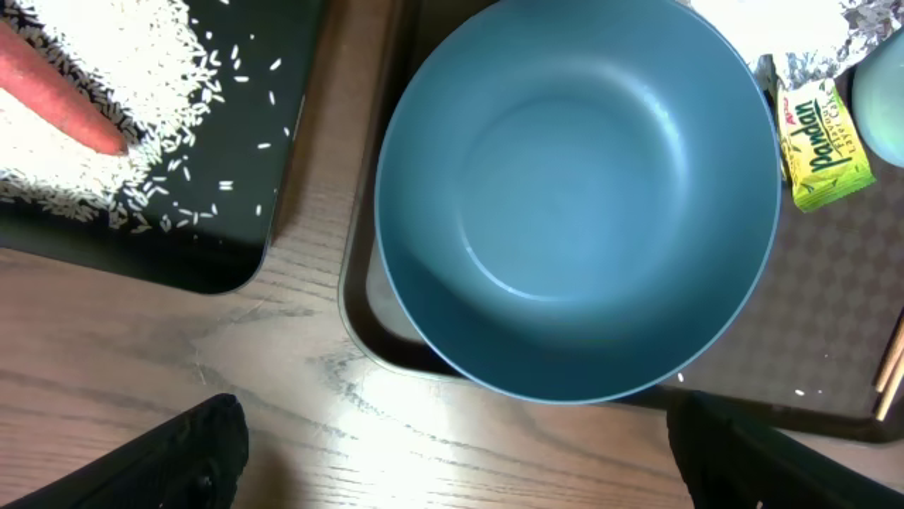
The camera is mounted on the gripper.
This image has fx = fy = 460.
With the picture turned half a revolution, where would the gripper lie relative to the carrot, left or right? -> Left
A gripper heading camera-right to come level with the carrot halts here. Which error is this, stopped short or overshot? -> Overshot
